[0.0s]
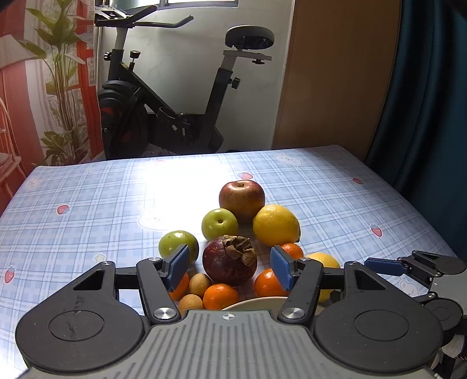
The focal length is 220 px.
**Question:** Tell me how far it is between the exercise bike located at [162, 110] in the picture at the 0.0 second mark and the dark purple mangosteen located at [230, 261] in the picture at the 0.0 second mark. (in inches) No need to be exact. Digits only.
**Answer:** 30

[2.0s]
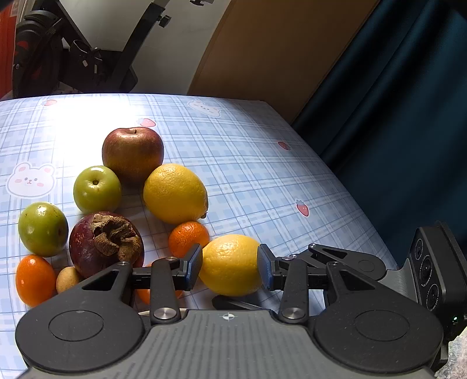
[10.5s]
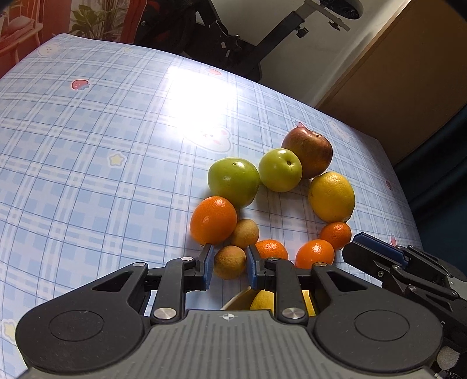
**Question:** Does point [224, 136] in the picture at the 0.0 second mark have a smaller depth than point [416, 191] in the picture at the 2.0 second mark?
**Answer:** no

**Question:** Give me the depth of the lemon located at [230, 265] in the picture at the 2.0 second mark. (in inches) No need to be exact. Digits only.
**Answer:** 6

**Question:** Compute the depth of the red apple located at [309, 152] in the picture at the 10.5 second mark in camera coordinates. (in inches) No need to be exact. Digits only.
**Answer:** 9

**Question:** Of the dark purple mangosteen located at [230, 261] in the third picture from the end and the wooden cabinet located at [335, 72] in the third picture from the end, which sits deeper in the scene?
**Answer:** wooden cabinet

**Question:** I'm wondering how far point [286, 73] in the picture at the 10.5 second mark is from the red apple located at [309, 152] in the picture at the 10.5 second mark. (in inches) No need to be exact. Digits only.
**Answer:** 44

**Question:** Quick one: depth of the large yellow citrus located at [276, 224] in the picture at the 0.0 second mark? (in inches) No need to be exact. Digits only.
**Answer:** 10

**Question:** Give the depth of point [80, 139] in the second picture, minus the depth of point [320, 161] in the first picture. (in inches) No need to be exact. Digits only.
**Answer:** -11

